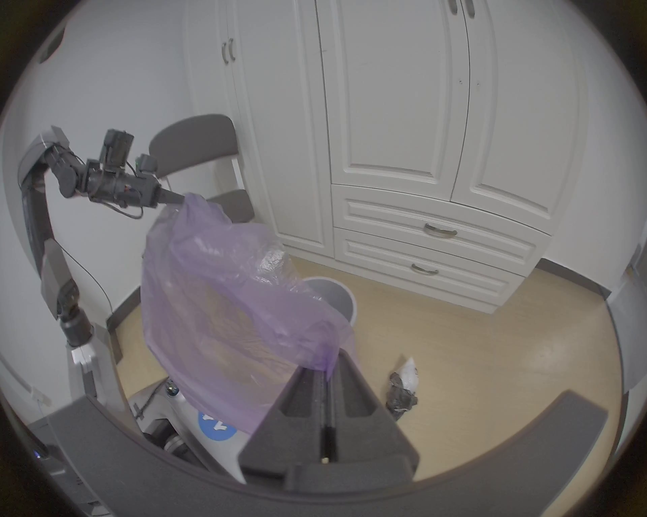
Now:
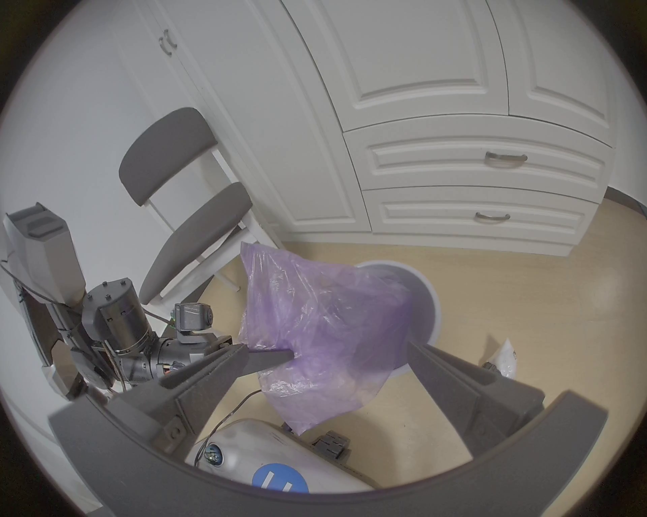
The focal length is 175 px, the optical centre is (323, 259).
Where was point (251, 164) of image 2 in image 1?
[258, 179]
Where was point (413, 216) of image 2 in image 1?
[366, 255]
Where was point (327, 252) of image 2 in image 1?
[296, 265]
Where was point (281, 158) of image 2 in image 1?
[283, 184]
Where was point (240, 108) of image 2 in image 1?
[265, 136]
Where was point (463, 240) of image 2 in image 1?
[402, 282]
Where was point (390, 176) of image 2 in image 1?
[355, 223]
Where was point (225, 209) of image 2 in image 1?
[235, 214]
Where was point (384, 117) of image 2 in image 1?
[361, 183]
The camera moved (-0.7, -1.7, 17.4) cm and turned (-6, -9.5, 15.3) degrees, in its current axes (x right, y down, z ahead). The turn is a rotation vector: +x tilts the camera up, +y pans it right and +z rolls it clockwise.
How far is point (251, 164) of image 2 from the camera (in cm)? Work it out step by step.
In image 1: (258, 179)
Lens distortion: too large to triangulate
Depth by eye ≈ 58.1 cm
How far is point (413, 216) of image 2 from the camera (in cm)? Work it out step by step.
In image 1: (366, 255)
Lens distortion: too large to triangulate
Depth by eye ≈ 51.8 cm
